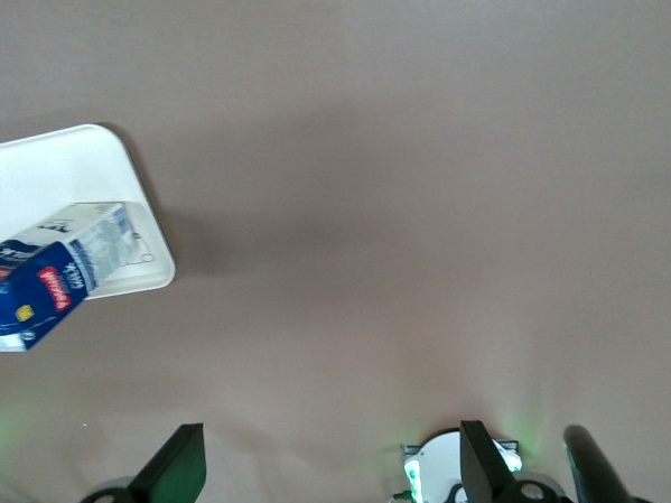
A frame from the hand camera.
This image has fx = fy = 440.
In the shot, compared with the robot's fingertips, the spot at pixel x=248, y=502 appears lower.
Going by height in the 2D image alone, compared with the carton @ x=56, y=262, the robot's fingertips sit lower.
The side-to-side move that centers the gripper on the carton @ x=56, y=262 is 12 in to the left.
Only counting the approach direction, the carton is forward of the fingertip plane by 11 in.
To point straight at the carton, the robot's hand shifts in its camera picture up.
